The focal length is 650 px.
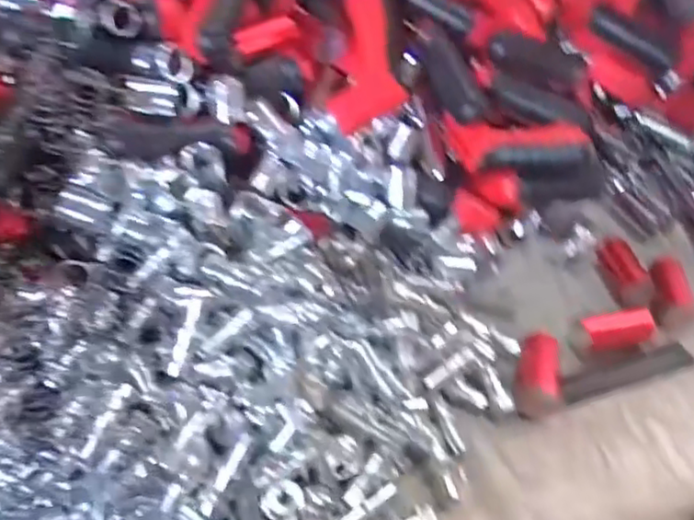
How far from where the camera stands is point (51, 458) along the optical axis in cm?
39.9

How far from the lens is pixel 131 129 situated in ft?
1.62

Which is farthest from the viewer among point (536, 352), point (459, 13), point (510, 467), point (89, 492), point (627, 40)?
point (627, 40)

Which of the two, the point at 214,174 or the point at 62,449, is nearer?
the point at 62,449

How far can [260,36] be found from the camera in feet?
1.86

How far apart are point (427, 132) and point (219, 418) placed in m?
0.35

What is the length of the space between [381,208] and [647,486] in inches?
11.46

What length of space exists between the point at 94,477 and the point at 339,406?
155mm

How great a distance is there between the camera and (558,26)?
2.402 ft

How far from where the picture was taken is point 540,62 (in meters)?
0.63

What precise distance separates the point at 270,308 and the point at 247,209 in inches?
4.27

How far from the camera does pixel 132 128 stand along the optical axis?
493 millimetres

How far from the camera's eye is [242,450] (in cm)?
38.9

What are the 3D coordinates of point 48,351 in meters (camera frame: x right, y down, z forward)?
(-0.187, 0.057, 0.406)

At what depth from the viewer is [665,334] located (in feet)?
1.82

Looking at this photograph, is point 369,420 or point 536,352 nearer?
point 369,420

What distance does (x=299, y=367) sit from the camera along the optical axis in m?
0.42

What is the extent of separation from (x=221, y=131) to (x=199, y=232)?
95 mm

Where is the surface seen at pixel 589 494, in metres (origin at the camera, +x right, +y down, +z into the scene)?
(0.164, 0.158, 0.440)

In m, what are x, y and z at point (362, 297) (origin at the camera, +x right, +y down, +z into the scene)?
(0.011, 0.027, 0.471)

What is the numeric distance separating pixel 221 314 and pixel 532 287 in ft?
0.95

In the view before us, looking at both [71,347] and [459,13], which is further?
[459,13]

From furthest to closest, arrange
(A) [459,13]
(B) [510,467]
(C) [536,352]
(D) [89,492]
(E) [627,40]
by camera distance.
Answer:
(E) [627,40], (A) [459,13], (C) [536,352], (B) [510,467], (D) [89,492]
